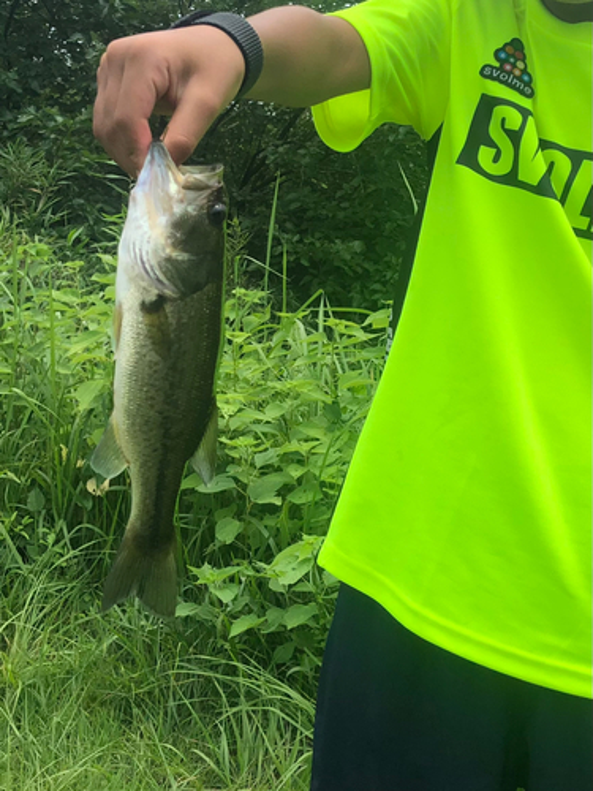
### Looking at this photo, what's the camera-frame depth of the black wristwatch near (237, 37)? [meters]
About 0.686m.

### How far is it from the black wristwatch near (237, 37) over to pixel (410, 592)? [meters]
About 0.381m.

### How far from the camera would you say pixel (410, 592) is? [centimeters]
About 72.0cm.

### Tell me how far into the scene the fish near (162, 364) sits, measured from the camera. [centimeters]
About 79.1cm.

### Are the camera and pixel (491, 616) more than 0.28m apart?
Yep.

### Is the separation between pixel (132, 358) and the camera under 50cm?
Nope.

